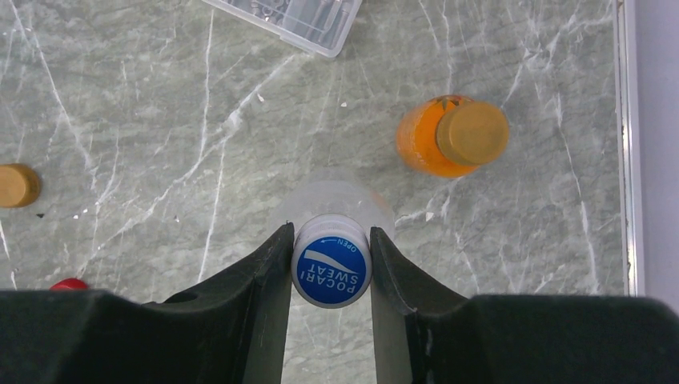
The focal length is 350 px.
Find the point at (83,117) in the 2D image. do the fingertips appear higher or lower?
Lower
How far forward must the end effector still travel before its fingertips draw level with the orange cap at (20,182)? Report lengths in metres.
0.121 m
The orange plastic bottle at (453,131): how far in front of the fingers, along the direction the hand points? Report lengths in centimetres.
8.3 cm
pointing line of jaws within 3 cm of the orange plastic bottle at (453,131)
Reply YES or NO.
NO
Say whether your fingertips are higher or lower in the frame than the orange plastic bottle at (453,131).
Lower
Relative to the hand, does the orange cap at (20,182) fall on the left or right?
Left
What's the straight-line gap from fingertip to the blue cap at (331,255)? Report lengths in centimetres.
3.0 cm
